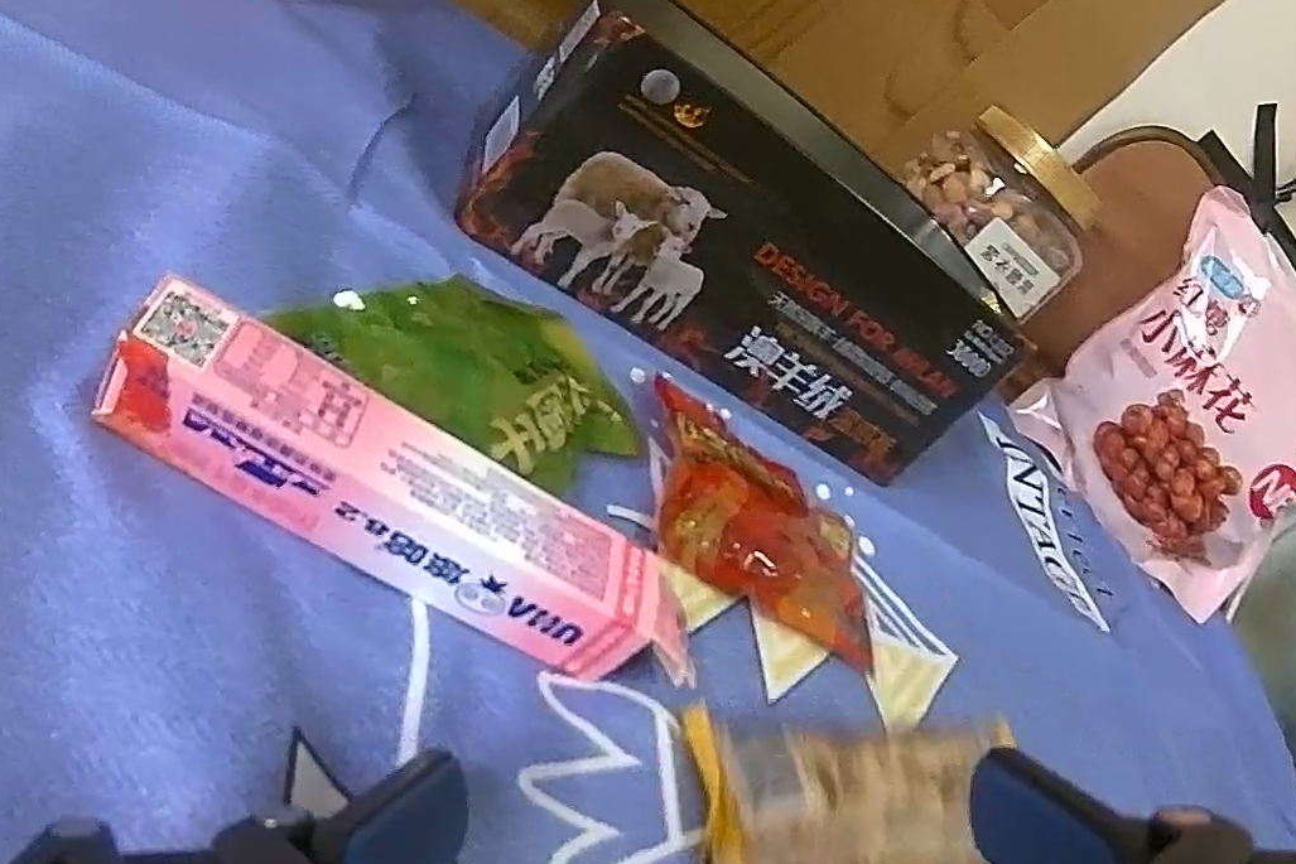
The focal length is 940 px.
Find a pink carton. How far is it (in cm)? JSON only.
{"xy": [200, 386], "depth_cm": 13.8}
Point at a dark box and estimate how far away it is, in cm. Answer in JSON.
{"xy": [641, 170], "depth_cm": 26.3}
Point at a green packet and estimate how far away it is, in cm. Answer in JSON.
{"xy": [494, 370], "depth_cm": 21.3}
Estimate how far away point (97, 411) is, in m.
0.137
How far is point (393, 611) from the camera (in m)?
0.166
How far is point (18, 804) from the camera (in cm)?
9.7
